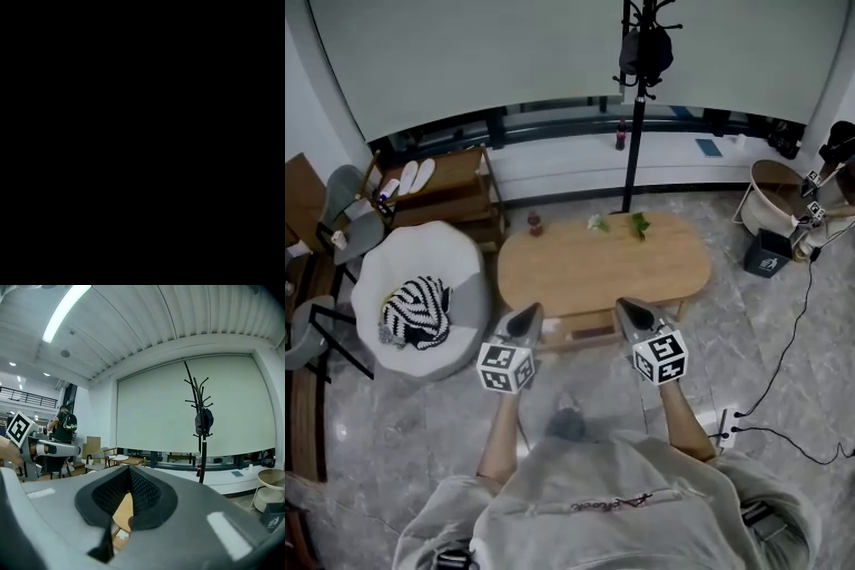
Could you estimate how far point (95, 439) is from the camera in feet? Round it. The distance between the lens and point (95, 439) is 6 ft.
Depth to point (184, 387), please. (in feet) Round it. The camera sees point (184, 387) at a depth of 4 ft.
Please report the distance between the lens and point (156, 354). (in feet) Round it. Point (156, 354) lies at roughly 4 ft from the camera.
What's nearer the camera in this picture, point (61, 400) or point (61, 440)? Looking at point (61, 400) and point (61, 440), what sits nearer the lens is point (61, 440).
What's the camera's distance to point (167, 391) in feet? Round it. Point (167, 391) appears at a camera distance of 5 ft.
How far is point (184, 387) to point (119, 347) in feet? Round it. Point (119, 347) lies at a distance from point (184, 387) of about 5 ft.
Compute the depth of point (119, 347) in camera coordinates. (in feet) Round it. The z-distance from the camera to point (119, 347) is 4 ft.
